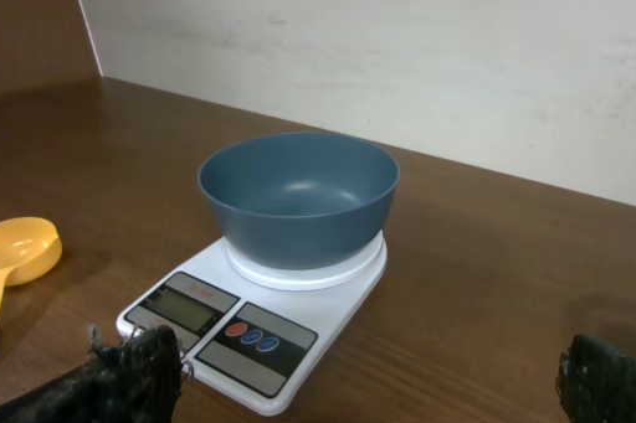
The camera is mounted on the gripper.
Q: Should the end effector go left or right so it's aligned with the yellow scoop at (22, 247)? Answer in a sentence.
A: Relative to my fingers, the yellow scoop at (22, 247) is on my left.
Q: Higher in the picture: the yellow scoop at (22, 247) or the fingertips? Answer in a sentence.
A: In the picture, the yellow scoop at (22, 247) appears higher than the fingertips.
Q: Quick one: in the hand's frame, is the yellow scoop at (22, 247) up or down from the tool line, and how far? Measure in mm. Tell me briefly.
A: You'd move 116 mm down.
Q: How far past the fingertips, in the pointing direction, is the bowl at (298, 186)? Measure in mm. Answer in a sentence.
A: The forward offset of the bowl at (298, 186) from the gripper's fingertips along the tool axis is 320 mm.
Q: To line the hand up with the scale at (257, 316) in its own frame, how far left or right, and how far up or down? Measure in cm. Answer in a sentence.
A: Move the gripper 9.1 cm to the left and 13.4 cm down.
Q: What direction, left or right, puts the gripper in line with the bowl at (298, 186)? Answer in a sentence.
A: With the gripper as reference, the bowl at (298, 186) sits to the left.
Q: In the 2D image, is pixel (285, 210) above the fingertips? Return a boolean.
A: True.
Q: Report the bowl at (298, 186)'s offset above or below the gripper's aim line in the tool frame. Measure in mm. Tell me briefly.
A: Go 89 mm down.
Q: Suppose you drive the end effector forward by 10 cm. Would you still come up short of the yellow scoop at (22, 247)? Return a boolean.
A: true
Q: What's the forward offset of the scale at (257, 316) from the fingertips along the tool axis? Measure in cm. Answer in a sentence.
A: The forward distance from the fingertips along the approach axis to the scale at (257, 316) is 16.9 cm.
